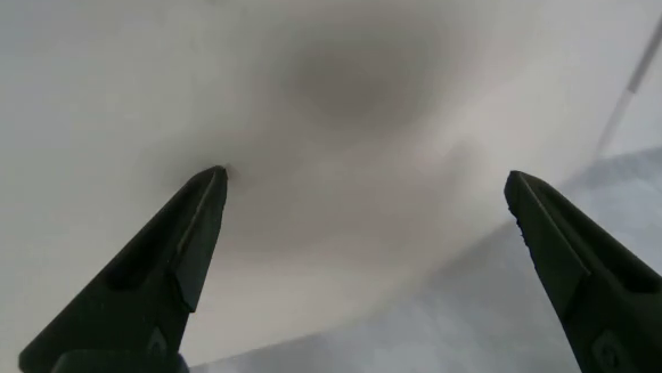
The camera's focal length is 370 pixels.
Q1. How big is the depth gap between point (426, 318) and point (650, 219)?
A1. 0.152 metres.

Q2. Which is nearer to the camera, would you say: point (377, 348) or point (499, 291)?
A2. Point (499, 291).

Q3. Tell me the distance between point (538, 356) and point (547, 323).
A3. 0.052 metres.

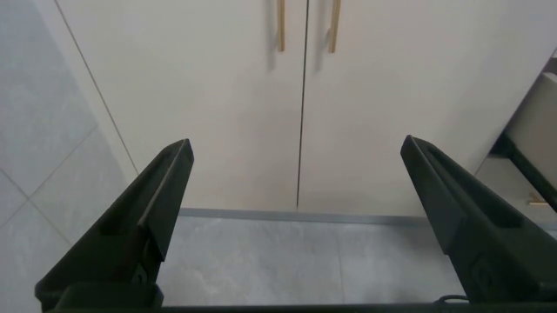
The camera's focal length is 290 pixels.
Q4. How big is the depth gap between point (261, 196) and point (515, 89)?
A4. 0.198 metres.

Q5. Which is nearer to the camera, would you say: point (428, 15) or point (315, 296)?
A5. Point (428, 15).

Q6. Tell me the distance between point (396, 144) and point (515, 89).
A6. 0.183 metres.

